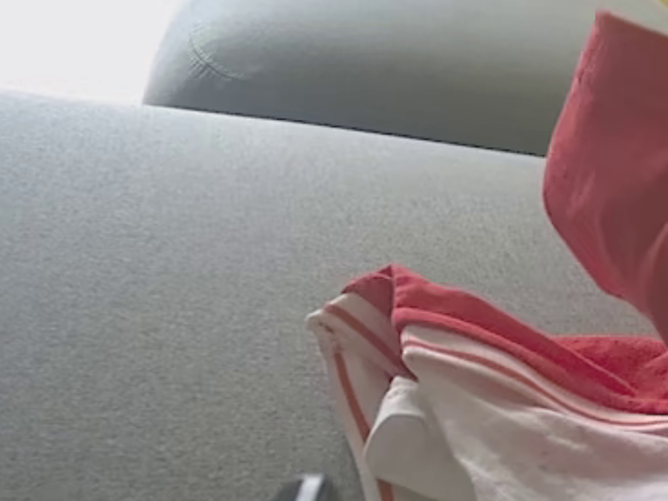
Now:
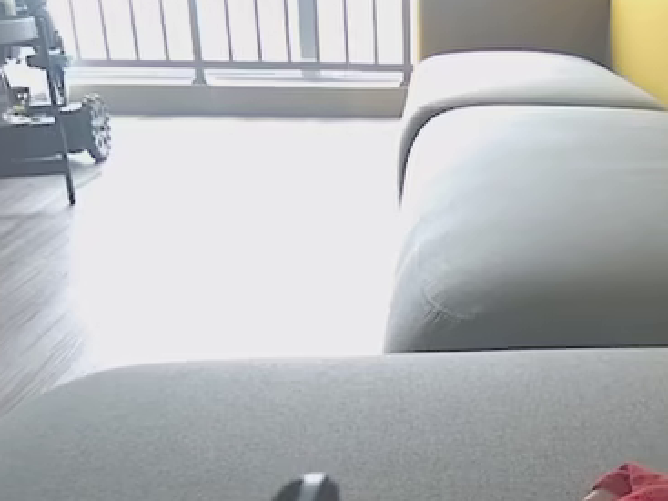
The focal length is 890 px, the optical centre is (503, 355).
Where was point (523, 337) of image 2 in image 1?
[304, 111]
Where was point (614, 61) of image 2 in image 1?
out of view
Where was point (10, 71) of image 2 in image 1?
out of view
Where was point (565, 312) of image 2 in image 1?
[357, 89]
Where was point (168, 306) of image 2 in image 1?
out of view
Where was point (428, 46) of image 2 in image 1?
out of view
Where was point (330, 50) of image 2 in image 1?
out of view
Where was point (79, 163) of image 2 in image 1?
out of view
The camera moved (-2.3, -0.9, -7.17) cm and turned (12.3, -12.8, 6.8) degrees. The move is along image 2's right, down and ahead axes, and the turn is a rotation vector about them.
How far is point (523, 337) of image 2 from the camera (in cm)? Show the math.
Same point in image 1: (304, 111)
Lens distortion: small
Corrected for the turn = (304, 111) rotated by (-12.3, 12.8, -6.8) degrees = (495, 324)
Shift in x = 495 - 523 = -28 px
Pixels from centre = 495 - 503 = -8 px
Depth = (focal length × move right - pixels from centre × move ahead) / shift = (890 × (-2.3) - (-8) × (-7.17)) / (-28) = (-2047 - 57.36) / (-28) = -2104.36 / (-28) = 75.2 cm
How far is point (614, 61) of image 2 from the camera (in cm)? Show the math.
Same point in image 1: out of view, so can't triangulate
Estimated depth ≈ 254.7 cm
